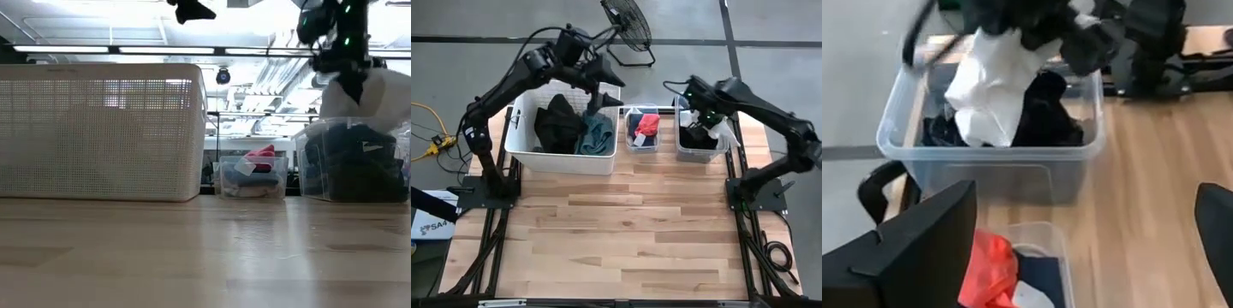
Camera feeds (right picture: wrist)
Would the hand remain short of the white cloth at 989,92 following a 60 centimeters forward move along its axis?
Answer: no
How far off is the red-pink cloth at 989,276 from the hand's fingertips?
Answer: 32.0 centimeters
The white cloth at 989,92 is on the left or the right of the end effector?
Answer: left
